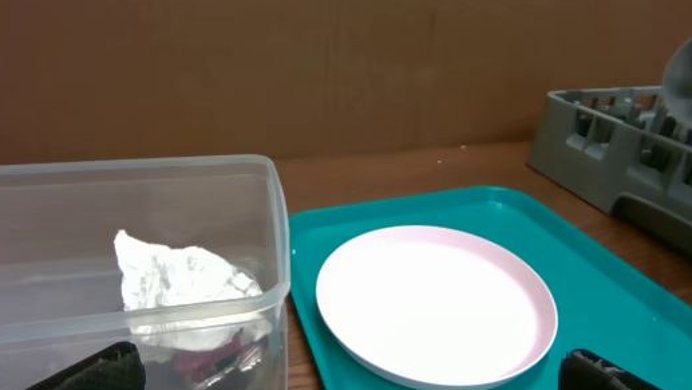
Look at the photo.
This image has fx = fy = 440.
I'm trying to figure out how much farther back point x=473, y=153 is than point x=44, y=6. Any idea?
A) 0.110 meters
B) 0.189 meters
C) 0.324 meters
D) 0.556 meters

B)

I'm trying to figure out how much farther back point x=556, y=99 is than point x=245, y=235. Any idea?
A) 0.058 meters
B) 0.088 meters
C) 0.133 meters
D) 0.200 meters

D)

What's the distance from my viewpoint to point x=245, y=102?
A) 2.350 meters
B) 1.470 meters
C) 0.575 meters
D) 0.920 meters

C)

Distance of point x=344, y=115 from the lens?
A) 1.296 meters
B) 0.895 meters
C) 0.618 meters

C)

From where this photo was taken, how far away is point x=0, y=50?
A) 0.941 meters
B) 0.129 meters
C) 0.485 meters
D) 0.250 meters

C)

